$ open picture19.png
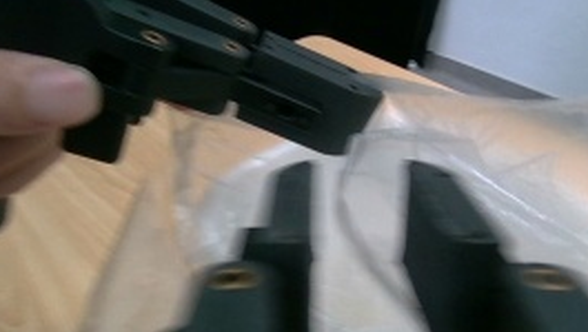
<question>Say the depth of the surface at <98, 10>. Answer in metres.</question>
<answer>About 0.111 m</answer>
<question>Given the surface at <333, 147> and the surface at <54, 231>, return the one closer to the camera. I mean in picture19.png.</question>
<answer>The surface at <333, 147></answer>
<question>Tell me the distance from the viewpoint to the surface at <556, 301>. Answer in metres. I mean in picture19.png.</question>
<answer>About 0.062 m</answer>
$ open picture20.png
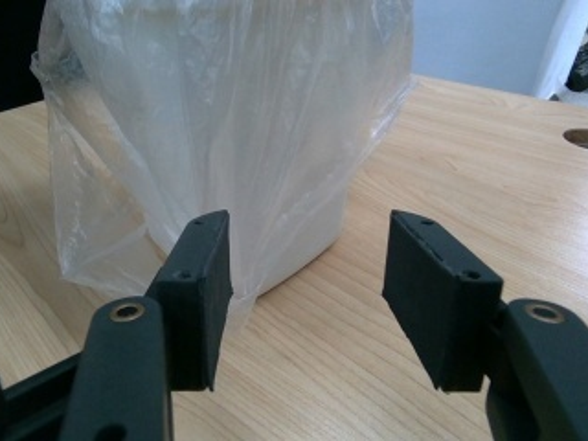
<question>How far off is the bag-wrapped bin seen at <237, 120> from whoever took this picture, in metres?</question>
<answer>About 0.143 m</answer>
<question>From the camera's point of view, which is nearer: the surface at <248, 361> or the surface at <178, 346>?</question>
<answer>The surface at <178, 346></answer>
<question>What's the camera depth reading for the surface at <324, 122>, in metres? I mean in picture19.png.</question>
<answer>About 0.143 m</answer>
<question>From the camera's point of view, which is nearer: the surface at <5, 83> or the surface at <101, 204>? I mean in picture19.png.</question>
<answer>The surface at <5, 83></answer>
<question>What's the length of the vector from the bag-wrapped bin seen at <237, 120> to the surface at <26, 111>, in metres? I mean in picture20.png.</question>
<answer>About 0.465 m</answer>
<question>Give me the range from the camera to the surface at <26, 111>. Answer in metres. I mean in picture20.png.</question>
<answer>About 0.475 m</answer>
